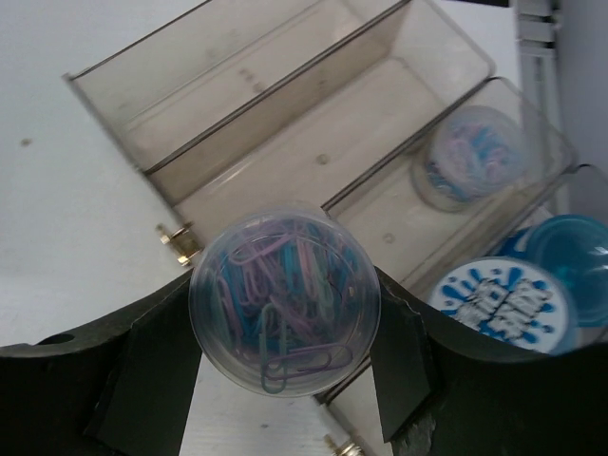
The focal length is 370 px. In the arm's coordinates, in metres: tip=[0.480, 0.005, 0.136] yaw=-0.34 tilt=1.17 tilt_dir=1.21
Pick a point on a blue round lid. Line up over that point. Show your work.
Blue round lid: pixel (505, 298)
Spot straight below the gripper: (288, 274)
Gap right in the picture ≈ 0.103 m
Gap up in the picture ≈ -0.005 m
Picture right, in the arm's axes = (cos(yaw), sin(yaw)) = (cos(-0.34), sin(-0.34)) = (0.943, -0.333)
Picture up, in the arm's axes = (-sin(yaw), cos(yaw)) = (0.333, 0.943)
Move = gap right * picture right + gap up * picture up = 0.103 * (0.943, -0.333) + (-0.005) * (0.333, 0.943) = (0.095, -0.039) m
Target = tip + move = (0.480, 0.005) + (0.095, -0.039) = (0.575, -0.034) m
Distance to move = sqrt(0.095^2 + (-0.039)^2) = 0.103 m
Lined up before moving (within 0.02 m)? 0.103 >= 0.02, so no
